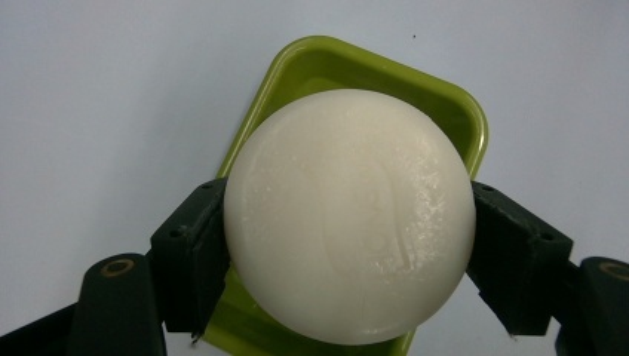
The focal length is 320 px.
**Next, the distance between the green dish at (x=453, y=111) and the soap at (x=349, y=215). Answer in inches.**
~3.5 in

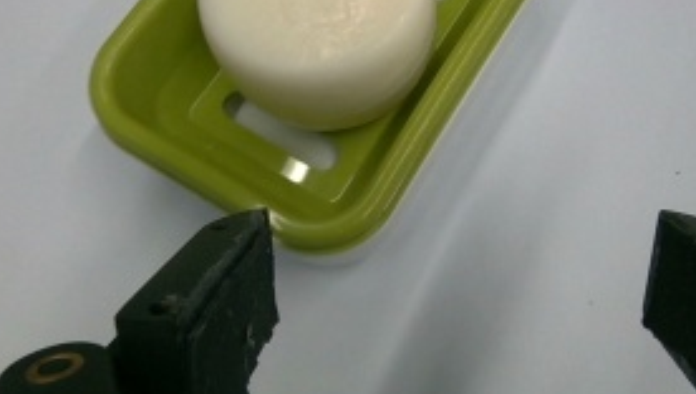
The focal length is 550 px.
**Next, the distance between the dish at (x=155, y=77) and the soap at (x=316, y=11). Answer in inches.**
~2.2 in

